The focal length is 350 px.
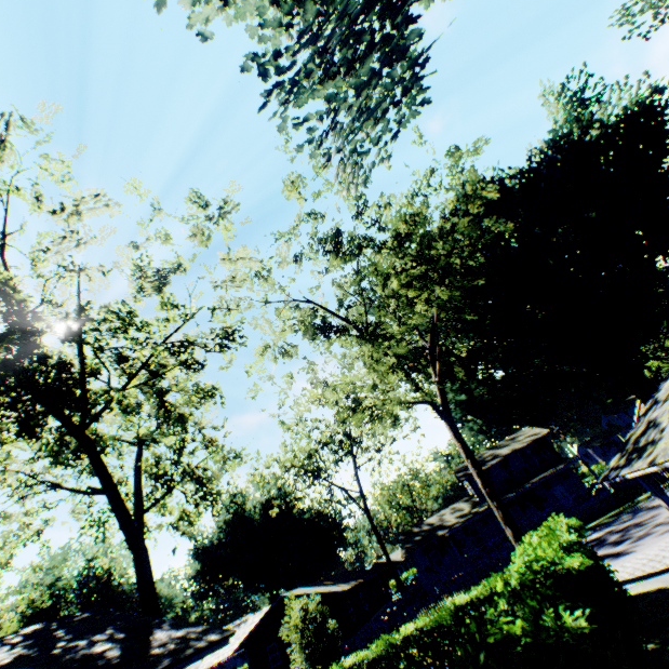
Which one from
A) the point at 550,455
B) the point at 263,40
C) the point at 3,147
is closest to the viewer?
the point at 263,40

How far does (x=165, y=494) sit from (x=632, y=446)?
16699mm

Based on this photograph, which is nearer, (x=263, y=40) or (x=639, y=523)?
(x=263, y=40)

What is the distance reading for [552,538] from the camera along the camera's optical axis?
899 centimetres

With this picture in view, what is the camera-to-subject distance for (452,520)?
39.5 m

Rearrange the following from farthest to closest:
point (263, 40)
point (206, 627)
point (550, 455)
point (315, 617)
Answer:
point (550, 455) → point (315, 617) → point (263, 40) → point (206, 627)

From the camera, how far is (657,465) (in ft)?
20.9

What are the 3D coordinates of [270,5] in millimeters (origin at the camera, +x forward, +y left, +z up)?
(6836, 1250, 6425)

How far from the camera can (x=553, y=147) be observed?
1114 inches

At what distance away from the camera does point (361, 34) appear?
6.22 m

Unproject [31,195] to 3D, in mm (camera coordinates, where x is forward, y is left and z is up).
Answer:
(13602, 11933, 5484)

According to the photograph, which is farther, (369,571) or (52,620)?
(369,571)

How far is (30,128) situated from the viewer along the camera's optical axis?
1402 cm

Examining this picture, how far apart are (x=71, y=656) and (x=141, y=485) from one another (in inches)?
405

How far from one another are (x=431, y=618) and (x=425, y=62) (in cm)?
1812

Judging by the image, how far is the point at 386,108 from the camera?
999cm

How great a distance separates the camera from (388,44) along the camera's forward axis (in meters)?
5.98

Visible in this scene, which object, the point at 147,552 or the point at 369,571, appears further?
the point at 369,571

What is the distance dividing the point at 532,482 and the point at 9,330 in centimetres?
4078

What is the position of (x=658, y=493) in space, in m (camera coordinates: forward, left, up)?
(7.99, -7.48, -3.67)

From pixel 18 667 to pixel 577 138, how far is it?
3863 centimetres

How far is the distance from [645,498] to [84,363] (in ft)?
123

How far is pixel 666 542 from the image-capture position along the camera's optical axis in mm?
15121
